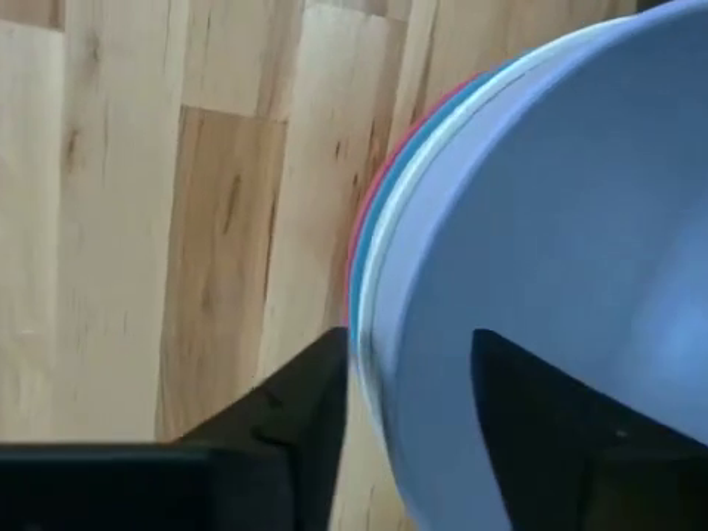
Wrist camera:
**Question:** I'm trying to tell which is farther from the camera, the spot at (298, 440) or the spot at (627, 378). Answer in a sentence.
**Answer:** Out of the spot at (298, 440) and the spot at (627, 378), the one further from the camera is the spot at (627, 378).

**Question:** how far away is the spot at (575, 289) from the camera in this shot
Use millimeters. Answer in a sentence.
**Answer:** The distance between the lens and the spot at (575, 289) is 149 millimetres.

**Question:** Based on this photo, what's the distance between the spot at (373, 101) and the spot at (313, 31) in millimeters? Answer in a sentence.
**Answer:** The straight-line distance between the spot at (373, 101) and the spot at (313, 31) is 38 millimetres.

